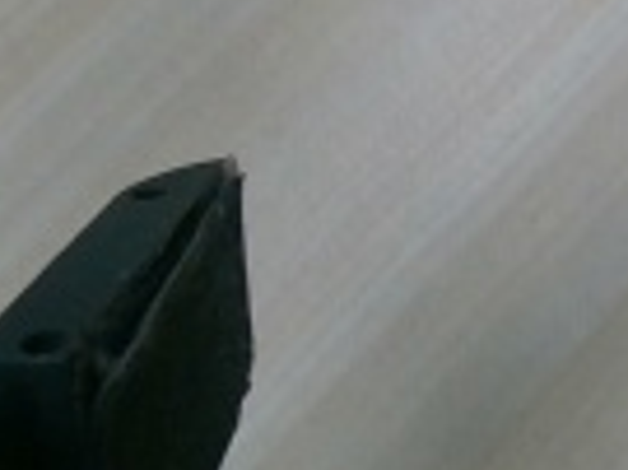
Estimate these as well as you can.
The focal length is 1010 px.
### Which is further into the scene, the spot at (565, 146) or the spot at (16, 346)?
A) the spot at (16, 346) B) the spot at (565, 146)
B

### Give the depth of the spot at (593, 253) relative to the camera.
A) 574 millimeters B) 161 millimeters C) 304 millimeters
B

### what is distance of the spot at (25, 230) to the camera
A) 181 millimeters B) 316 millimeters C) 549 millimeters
A

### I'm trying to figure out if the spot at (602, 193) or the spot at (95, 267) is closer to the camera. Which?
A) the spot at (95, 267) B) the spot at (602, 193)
A

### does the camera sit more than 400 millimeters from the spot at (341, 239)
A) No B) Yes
A

